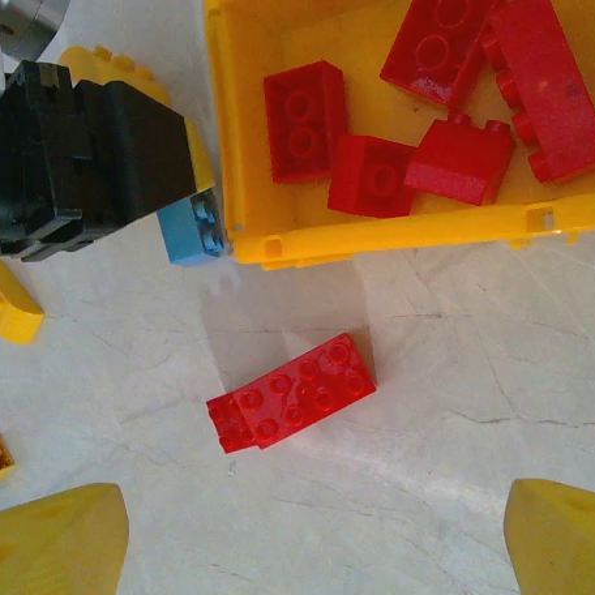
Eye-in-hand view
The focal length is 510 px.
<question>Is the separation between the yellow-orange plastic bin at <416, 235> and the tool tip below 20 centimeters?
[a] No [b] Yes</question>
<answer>[b] Yes</answer>
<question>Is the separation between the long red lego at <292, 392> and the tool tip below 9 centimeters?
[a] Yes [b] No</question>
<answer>[b] No</answer>
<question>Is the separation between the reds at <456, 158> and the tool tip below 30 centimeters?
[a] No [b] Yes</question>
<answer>[b] Yes</answer>
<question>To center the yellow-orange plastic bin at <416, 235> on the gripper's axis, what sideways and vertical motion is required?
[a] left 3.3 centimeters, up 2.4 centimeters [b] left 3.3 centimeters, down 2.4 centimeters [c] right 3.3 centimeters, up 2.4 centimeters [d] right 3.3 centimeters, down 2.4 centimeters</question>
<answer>[c] right 3.3 centimeters, up 2.4 centimeters</answer>
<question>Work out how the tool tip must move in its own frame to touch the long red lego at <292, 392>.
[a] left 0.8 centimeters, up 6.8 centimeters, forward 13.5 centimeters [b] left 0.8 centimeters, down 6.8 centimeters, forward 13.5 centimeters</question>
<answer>[b] left 0.8 centimeters, down 6.8 centimeters, forward 13.5 centimeters</answer>
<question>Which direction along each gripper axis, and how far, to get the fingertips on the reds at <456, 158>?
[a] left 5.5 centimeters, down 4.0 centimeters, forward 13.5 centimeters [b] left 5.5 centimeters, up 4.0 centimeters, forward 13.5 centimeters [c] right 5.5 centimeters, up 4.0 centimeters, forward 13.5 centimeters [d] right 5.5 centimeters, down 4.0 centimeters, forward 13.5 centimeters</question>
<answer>[c] right 5.5 centimeters, up 4.0 centimeters, forward 13.5 centimeters</answer>
